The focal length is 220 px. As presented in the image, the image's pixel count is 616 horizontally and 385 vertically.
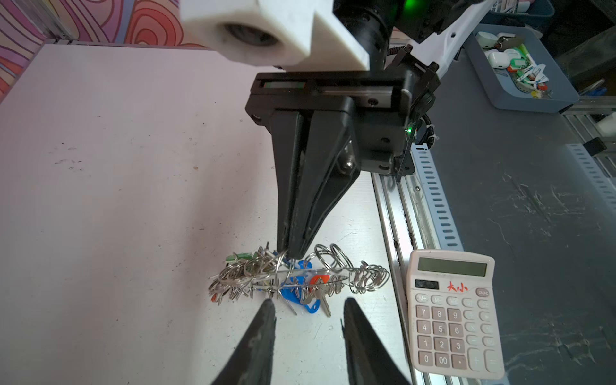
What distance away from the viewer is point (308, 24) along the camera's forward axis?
2.72 inches

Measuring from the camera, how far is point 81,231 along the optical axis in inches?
12.82

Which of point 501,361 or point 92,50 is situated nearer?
point 501,361

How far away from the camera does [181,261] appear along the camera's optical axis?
318mm

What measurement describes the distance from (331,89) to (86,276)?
405 mm

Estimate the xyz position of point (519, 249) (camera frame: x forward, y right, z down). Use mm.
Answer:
(363, 353, 95)

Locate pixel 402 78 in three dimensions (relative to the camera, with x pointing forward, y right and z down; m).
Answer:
(0.110, 0.047, -0.053)

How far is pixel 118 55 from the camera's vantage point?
494mm

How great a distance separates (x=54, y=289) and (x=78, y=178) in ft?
0.546

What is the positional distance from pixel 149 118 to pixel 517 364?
2.314ft

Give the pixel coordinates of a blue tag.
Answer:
(293, 295)

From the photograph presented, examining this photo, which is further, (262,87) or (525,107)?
(525,107)

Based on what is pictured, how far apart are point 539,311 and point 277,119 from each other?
463 mm

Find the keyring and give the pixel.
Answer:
(300, 277)

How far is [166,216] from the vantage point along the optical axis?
34.5 cm

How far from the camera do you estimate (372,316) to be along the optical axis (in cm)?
30.6

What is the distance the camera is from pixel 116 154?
0.386 m

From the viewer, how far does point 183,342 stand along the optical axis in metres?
0.277

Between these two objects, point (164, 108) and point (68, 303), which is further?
point (164, 108)
